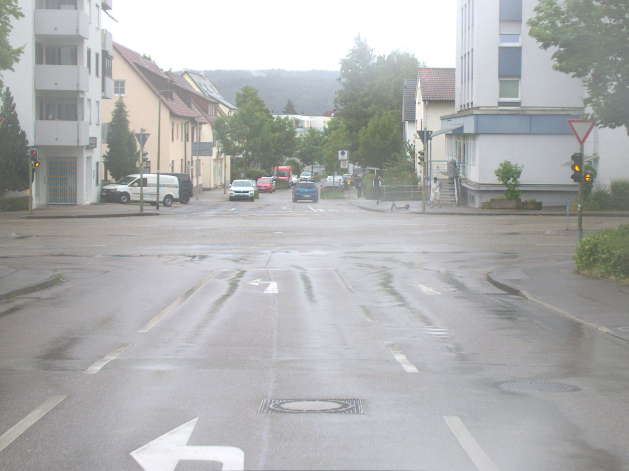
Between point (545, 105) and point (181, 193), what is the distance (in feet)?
75.1

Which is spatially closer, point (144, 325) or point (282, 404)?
point (282, 404)

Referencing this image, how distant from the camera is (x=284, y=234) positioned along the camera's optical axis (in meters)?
49.4

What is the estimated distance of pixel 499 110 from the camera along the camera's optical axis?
67973 millimetres

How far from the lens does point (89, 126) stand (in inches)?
2645

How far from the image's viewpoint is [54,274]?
28.0 metres

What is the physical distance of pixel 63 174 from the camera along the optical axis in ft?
233

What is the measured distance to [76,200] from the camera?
7075cm

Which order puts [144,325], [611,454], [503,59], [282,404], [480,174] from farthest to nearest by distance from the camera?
[480,174] > [503,59] > [144,325] > [282,404] > [611,454]

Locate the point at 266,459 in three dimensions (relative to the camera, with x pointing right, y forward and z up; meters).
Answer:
(-0.29, 8.16, -1.35)

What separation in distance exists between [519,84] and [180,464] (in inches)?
2444

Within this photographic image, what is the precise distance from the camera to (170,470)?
25.4 ft

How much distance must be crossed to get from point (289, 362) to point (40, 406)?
11.8ft

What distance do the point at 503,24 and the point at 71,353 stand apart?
56.2 m

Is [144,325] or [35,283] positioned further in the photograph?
[35,283]

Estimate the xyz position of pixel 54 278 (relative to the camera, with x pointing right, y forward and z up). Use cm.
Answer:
(-526, 2722, -87)

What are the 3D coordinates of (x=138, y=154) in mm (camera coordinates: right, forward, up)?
(-10435, 79881, 4751)

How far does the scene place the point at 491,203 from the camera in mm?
65593

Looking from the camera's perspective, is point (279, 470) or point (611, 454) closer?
point (279, 470)

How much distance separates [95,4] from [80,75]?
211 inches

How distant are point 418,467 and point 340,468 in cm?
48

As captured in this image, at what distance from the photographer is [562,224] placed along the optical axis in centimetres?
5317

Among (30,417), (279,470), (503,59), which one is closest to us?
(279,470)
